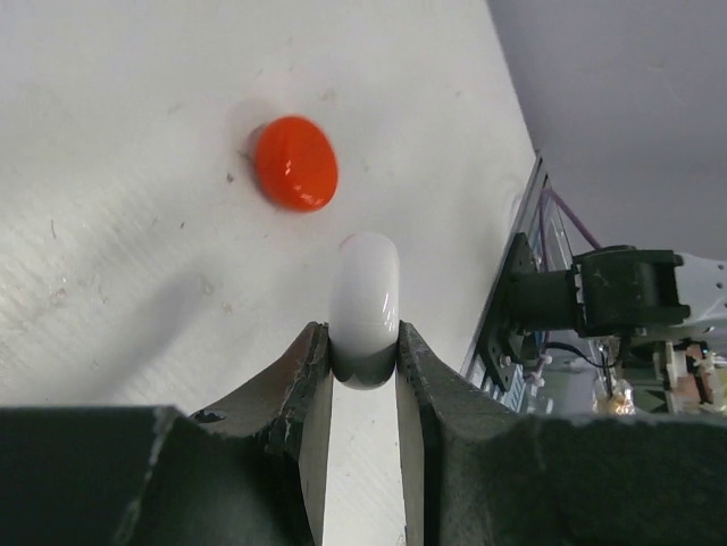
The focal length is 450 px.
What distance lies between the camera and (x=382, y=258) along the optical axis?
0.420ft

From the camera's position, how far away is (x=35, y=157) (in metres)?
0.145

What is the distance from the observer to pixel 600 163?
658 millimetres

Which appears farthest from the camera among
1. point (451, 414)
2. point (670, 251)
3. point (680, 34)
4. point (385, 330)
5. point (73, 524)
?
point (680, 34)

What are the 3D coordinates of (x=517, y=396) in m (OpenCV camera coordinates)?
(0.164, 0.127, 0.475)

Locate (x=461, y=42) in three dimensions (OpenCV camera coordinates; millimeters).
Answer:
(104, -248, 468)

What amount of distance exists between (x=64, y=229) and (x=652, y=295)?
16.73 inches

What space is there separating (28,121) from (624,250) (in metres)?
0.427

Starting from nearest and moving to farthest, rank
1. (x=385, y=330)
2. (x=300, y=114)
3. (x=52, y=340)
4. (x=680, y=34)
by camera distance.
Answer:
(x=385, y=330), (x=52, y=340), (x=300, y=114), (x=680, y=34)

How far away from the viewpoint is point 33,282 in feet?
0.461

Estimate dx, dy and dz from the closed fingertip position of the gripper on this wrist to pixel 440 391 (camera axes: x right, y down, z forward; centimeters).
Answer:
(1.5, 0.4, -6.3)

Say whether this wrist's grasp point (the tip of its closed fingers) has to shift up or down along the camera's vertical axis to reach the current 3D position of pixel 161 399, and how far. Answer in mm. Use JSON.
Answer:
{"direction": "down", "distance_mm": 29}

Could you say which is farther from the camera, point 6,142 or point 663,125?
point 663,125

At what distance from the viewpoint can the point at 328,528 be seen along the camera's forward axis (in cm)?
23.1

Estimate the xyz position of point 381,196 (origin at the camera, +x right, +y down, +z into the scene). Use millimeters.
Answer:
(12, -56, 309)

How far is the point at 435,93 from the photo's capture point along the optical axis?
399 millimetres

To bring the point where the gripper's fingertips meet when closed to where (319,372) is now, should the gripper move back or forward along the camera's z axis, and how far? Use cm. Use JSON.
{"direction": "back", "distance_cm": 4.7}

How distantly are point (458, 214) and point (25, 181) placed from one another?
32.9 cm

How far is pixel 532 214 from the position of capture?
59.7 centimetres

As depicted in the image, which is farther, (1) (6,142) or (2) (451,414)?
(1) (6,142)

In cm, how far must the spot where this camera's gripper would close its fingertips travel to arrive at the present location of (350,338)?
2.8

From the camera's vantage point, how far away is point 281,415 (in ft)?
0.236

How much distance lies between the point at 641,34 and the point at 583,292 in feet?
1.203

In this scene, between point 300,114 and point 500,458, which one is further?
point 300,114

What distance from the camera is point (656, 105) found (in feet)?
1.913

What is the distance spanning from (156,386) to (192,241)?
6.0 cm
